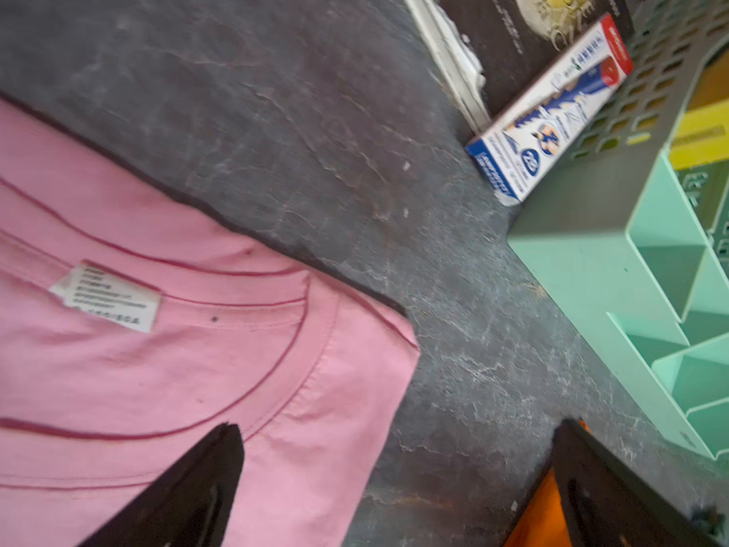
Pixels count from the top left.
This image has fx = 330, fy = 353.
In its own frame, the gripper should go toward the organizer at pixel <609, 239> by 12.5 centimetres to the right and 0.6 centimetres up.
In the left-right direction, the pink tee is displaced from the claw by 13.1 centimetres to the left.
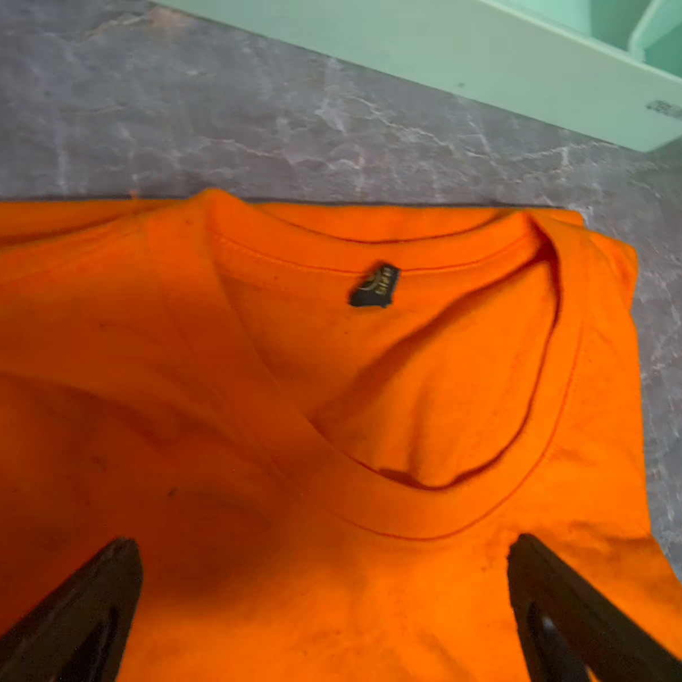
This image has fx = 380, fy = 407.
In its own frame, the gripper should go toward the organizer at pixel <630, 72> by 13.6 centimetres to the right and 11.0 centimetres up.
